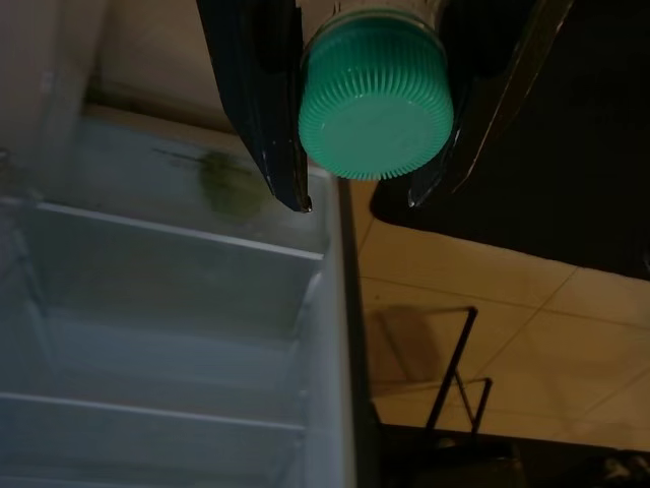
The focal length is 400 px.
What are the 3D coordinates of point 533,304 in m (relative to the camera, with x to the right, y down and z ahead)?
(0.646, 0.162, 1.237)

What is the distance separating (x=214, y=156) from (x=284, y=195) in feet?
2.104

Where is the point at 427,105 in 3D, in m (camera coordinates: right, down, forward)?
(0.017, -0.025, 0.069)

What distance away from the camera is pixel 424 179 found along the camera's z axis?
91 mm

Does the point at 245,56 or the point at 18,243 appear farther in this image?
the point at 18,243

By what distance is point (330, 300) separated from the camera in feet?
1.743

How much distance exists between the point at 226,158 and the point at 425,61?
0.667m

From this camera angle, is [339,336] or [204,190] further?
[204,190]

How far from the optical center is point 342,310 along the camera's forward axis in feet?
1.673

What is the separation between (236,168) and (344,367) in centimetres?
39.4

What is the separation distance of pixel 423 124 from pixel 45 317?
0.805m

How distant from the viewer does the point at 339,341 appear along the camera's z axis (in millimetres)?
479

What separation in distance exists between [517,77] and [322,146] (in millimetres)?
35

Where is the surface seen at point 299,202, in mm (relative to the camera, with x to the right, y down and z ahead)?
(-6, -12, 100)

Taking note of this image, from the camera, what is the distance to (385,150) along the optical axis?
0.079m

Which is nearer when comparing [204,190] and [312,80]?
[312,80]

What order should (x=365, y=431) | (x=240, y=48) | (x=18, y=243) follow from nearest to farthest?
(x=240, y=48) → (x=365, y=431) → (x=18, y=243)

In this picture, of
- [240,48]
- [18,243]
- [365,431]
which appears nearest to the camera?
[240,48]

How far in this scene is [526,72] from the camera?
6.6 centimetres

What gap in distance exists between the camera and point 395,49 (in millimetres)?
66

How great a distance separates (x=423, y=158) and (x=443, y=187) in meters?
0.012

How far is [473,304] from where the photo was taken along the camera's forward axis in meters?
1.237

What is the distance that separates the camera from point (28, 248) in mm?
609
